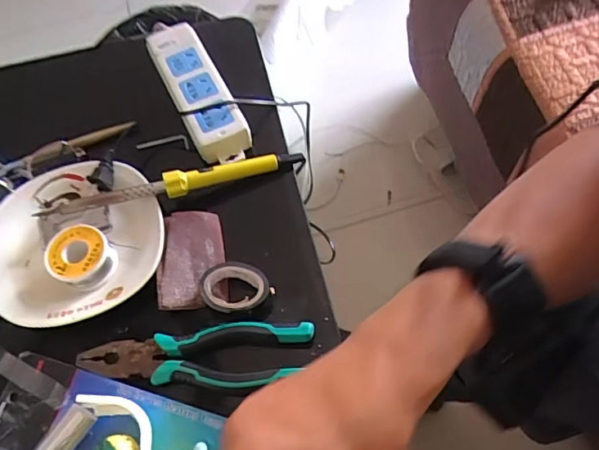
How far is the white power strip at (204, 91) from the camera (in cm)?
52.5
